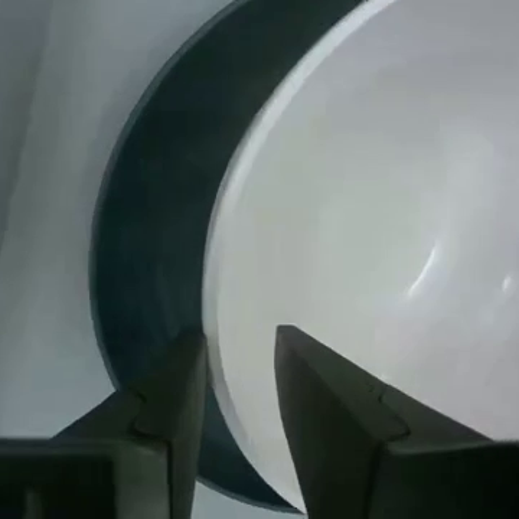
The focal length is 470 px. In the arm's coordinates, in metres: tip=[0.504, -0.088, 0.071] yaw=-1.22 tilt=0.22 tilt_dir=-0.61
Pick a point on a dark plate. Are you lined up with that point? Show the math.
Dark plate: at (130, 278)
Where the gripper would land: (234, 332)
Error right in the picture ≈ -0.022 m
Error up in the picture ≈ 0.001 m
Picture right, in the arm's axes = (cos(yaw), sin(yaw)) = (cos(-1.22), sin(-1.22)) = (0.344, -0.939)
Picture up, in the arm's axes = (-sin(yaw), cos(yaw)) = (0.939, 0.344)
Move = error right × picture right + error up × picture up = -0.022 × (0.344, -0.939) + 0.001 × (0.939, 0.344) = (-0.007, 0.021) m
New position = tip + move = (0.504, -0.088) + (-0.007, 0.021) = (0.497, -0.067) m
Length of the move = √((-0.007)² + 0.021²) = 0.022 m
Lined up (within 0.02 m)? 0.022 ≥ 0.02, so no
